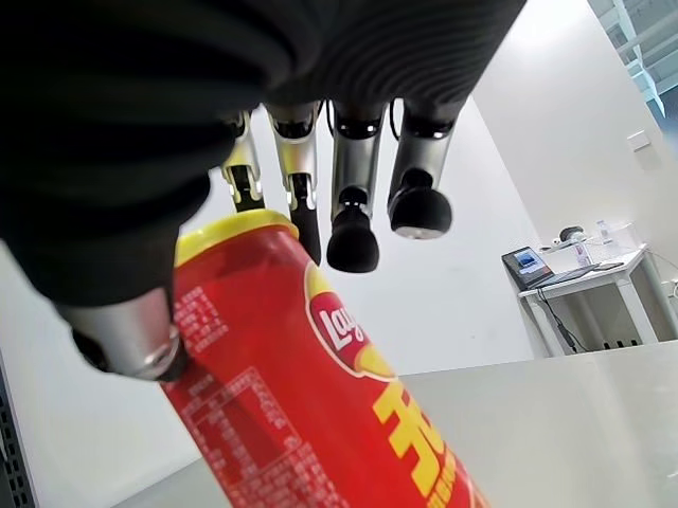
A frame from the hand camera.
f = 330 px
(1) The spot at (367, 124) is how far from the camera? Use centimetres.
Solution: About 11.8cm.
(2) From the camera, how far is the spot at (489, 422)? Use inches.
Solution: About 16.0in.
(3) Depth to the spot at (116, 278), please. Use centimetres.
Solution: About 5.7cm.
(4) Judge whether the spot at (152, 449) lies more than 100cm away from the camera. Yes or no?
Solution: No.
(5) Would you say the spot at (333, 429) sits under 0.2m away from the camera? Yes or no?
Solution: Yes.
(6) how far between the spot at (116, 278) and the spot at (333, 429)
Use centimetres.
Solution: About 6.7cm.
